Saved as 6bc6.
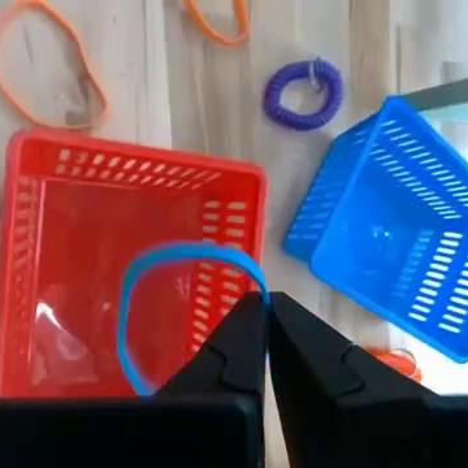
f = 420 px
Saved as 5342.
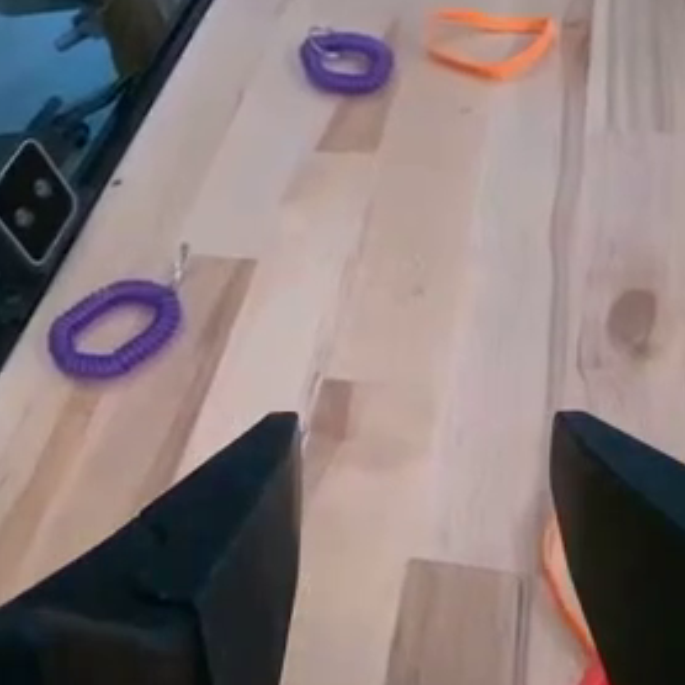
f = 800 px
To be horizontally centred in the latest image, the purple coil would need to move right.
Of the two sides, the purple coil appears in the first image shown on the right.
